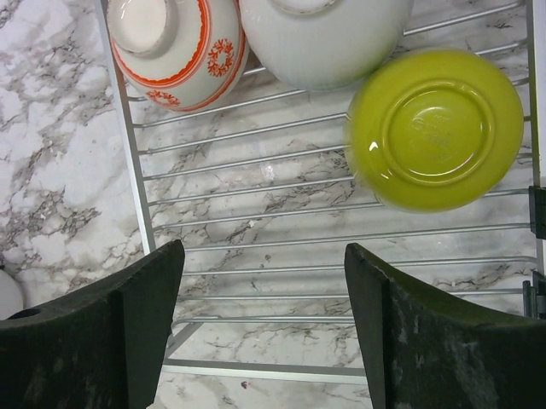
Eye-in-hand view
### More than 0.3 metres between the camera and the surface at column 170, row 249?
no

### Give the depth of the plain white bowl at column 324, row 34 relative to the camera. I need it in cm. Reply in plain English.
The estimated depth of the plain white bowl at column 324, row 34 from the camera is 19.0 centimetres.

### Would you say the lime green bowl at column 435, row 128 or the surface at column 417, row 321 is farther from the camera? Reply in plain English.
Of the lime green bowl at column 435, row 128 and the surface at column 417, row 321, the more distant from the viewpoint is the lime green bowl at column 435, row 128.

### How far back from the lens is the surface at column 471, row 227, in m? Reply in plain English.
The distance from the camera to the surface at column 471, row 227 is 0.275 metres.

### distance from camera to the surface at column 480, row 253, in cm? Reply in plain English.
The surface at column 480, row 253 sits 27.8 centimetres from the camera.

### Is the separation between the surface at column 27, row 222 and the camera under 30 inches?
yes

